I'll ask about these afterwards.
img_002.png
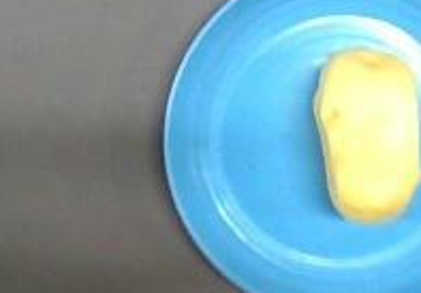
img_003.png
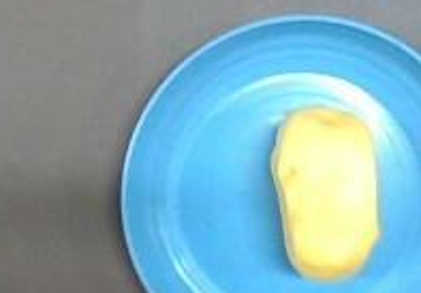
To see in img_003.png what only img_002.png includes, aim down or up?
Down
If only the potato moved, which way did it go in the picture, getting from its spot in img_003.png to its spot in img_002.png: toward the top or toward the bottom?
Toward the top
